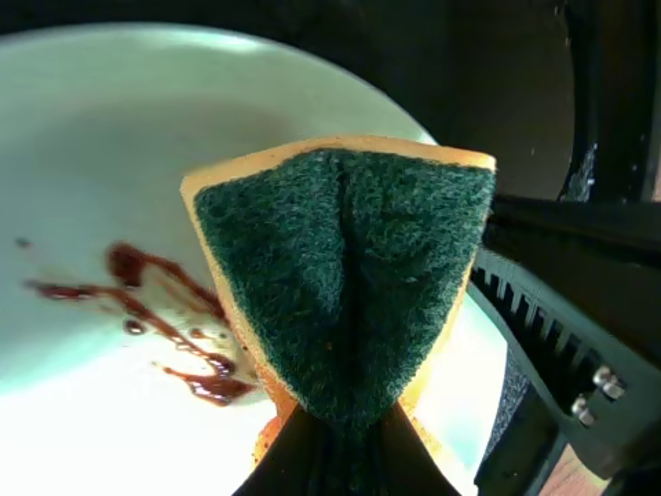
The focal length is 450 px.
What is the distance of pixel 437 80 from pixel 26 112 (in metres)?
0.102

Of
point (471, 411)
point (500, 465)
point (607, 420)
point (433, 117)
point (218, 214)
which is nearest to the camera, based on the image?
point (218, 214)

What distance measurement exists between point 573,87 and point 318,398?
152 mm

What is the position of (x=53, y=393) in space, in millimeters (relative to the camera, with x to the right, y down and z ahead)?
(-62, 33, 102)

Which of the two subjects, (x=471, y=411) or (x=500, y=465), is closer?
(x=471, y=411)

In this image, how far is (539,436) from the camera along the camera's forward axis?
18.6 centimetres

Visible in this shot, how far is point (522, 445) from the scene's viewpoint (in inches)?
7.34

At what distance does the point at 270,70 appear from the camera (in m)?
0.100

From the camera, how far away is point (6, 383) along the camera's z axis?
0.322ft

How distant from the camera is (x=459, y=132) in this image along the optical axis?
5.47 inches

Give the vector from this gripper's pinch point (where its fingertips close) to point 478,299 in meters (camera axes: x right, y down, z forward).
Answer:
(0.039, -0.019, 0.029)

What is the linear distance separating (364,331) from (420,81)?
0.082m

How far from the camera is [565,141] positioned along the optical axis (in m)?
0.166

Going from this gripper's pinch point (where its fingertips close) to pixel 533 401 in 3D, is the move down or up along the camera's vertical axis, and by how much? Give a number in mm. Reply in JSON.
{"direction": "down", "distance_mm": 30}

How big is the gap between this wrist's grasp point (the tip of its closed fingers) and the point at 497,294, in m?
0.055

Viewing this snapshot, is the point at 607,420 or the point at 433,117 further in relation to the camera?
the point at 433,117

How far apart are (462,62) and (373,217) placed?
3.30 inches

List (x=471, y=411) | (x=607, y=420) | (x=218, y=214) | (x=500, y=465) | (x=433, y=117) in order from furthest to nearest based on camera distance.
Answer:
1. (x=500, y=465)
2. (x=471, y=411)
3. (x=433, y=117)
4. (x=607, y=420)
5. (x=218, y=214)

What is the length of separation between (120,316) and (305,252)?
2.16 inches

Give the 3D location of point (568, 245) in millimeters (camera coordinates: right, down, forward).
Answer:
(51, 0, 94)

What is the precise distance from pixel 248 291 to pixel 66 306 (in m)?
0.051

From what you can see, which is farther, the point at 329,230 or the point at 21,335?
the point at 21,335

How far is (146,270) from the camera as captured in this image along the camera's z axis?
0.102m

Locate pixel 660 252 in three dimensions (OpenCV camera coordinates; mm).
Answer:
(62, 1, 81)

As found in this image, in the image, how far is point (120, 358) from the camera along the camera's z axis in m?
0.105

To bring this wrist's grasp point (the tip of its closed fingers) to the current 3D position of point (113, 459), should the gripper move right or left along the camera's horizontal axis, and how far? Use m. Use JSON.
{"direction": "left", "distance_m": 0.055}

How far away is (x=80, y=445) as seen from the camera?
0.106 m
